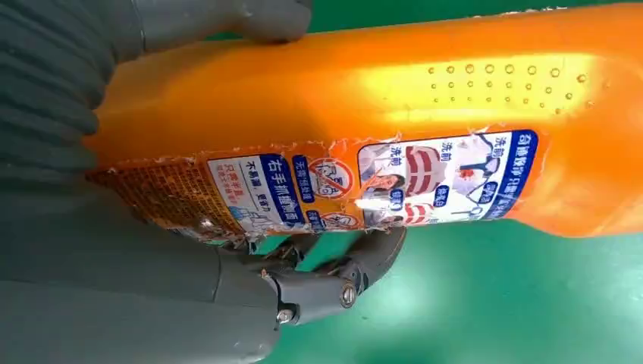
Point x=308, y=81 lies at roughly 4.4 in from the camera.
